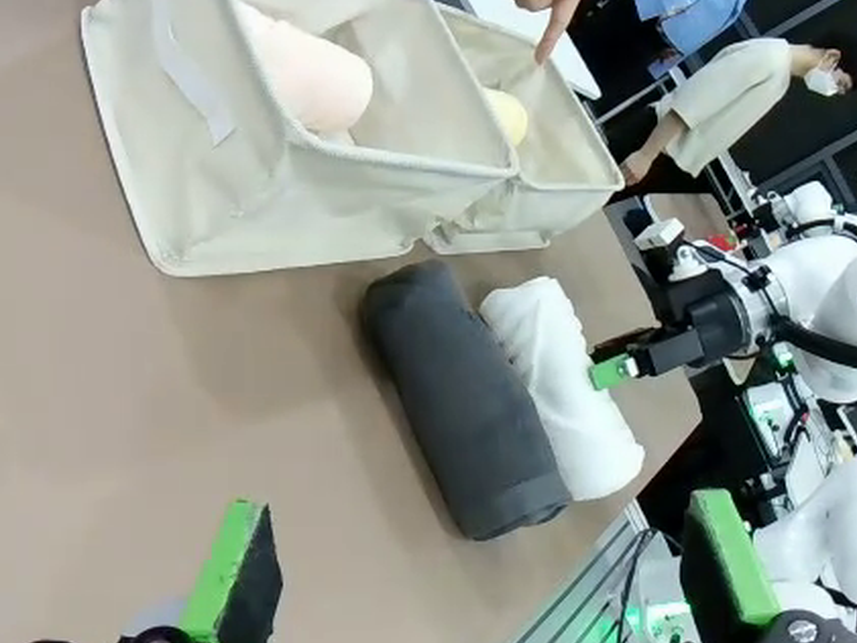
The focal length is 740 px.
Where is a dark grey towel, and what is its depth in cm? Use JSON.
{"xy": [469, 410], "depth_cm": 50.7}
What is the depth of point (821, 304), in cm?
64.5
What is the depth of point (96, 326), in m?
0.364
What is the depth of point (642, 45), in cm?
274.3
